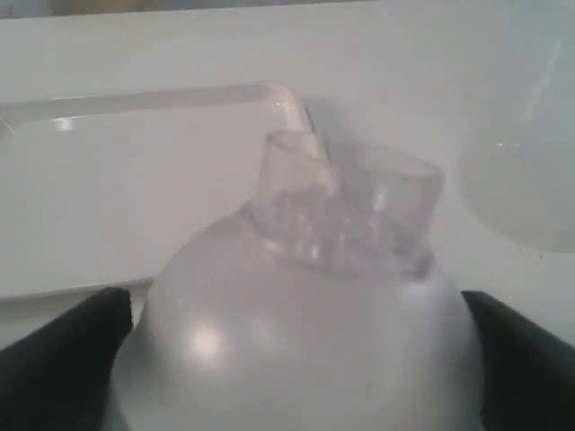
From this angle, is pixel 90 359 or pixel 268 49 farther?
pixel 268 49

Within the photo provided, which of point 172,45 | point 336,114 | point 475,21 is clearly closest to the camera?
point 336,114

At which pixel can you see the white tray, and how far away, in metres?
(91,198), 0.264 metres

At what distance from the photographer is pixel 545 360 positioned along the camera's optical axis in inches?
3.24

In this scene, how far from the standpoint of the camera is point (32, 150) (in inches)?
11.73

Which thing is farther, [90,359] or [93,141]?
[93,141]

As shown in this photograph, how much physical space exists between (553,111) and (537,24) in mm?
196

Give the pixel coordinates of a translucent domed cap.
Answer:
[305, 297]

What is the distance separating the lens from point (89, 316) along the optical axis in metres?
0.10

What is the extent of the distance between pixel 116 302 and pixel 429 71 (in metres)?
0.36

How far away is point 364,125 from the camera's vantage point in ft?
1.07

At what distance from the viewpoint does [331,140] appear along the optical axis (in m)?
0.31

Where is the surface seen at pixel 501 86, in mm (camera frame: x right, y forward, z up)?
(178, 370, 90)

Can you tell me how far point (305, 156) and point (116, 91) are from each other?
178mm

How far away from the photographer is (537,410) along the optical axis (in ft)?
0.28

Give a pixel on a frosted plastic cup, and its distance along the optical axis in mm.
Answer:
(526, 162), 288 mm

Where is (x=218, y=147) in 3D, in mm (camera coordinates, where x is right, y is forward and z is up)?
(-46, 302, 33)

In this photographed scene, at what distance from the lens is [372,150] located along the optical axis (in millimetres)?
301

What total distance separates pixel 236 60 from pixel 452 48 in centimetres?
20.8

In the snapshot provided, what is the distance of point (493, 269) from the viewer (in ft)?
0.73
